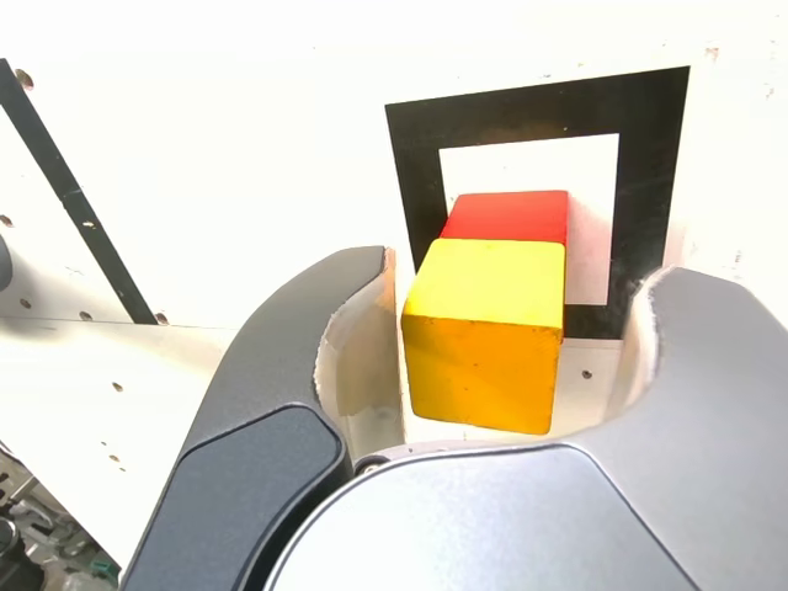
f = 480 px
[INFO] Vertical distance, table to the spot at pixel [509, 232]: 3 centimetres
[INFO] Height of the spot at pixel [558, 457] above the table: 13 centimetres
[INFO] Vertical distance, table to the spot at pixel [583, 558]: 15 centimetres
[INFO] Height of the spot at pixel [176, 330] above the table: 0 centimetres
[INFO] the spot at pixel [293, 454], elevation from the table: 14 centimetres
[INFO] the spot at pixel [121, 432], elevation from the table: 0 centimetres
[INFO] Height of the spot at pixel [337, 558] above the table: 15 centimetres
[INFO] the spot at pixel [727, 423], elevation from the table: 12 centimetres
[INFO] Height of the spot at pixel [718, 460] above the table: 13 centimetres
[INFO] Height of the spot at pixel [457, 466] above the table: 14 centimetres
